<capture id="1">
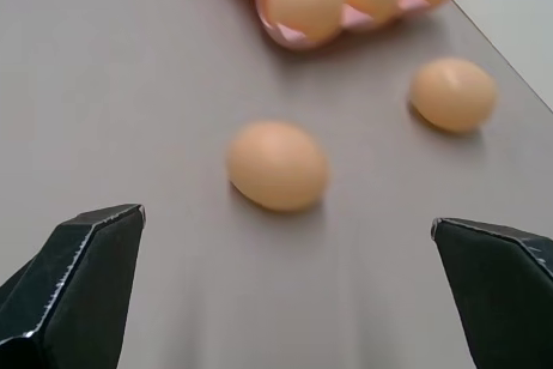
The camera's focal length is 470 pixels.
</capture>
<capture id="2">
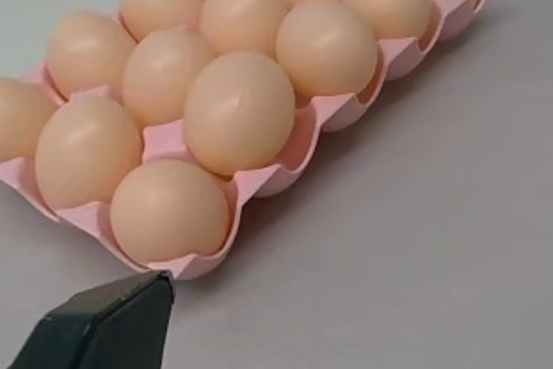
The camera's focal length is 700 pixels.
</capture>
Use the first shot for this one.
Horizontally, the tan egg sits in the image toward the right.
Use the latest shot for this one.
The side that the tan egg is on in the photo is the left.
